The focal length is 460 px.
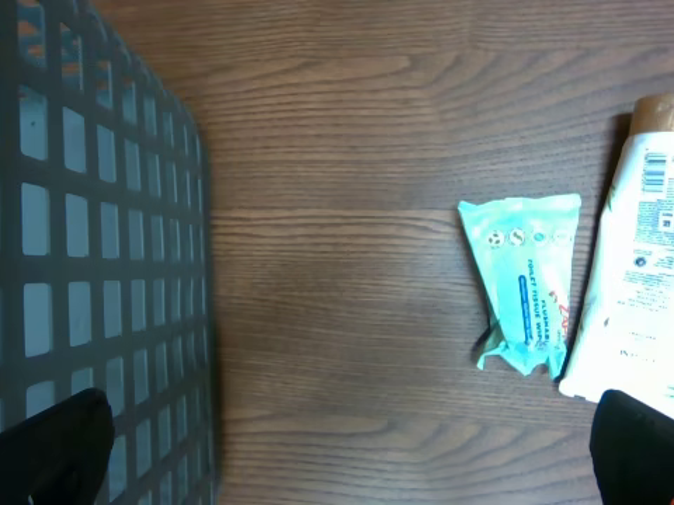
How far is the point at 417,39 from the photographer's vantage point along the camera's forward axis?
1.174 feet

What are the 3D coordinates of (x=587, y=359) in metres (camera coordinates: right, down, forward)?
(0.175, 0.075, 0.312)

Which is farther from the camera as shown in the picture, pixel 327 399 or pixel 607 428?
pixel 327 399

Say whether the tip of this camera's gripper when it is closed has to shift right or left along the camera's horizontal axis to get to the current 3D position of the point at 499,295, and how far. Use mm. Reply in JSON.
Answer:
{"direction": "right", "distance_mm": 110}

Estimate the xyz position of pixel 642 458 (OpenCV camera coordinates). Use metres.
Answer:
(0.053, 0.036, 0.077)

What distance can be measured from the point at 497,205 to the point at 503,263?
0.042 m

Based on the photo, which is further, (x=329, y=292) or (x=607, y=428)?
(x=329, y=292)

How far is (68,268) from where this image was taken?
0.599 feet

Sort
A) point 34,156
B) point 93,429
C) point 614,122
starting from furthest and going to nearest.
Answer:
point 614,122
point 34,156
point 93,429

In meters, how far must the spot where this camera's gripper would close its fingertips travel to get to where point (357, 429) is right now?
0.282

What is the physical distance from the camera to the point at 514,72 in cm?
34.5

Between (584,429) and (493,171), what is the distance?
203 mm

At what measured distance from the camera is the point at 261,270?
1.224ft

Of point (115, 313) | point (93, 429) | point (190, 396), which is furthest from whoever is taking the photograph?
point (190, 396)

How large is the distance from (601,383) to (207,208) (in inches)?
12.56

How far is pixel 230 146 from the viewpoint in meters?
0.381

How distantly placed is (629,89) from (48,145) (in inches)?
14.61

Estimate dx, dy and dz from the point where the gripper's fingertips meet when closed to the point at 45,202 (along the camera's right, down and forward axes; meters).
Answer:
(-0.110, -0.053, 0.076)

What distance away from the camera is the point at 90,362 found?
0.194m

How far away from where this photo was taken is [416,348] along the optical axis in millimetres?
351

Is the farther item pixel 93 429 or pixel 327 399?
pixel 327 399

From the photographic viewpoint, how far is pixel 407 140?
1.170ft

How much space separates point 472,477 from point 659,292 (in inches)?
7.37

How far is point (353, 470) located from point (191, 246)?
21.3 centimetres

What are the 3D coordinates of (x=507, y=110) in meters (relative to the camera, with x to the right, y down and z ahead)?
(0.130, -0.109, 0.345)

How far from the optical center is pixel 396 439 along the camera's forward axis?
35.1cm

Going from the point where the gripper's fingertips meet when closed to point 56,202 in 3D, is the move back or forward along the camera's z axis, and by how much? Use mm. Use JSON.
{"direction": "forward", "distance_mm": 83}
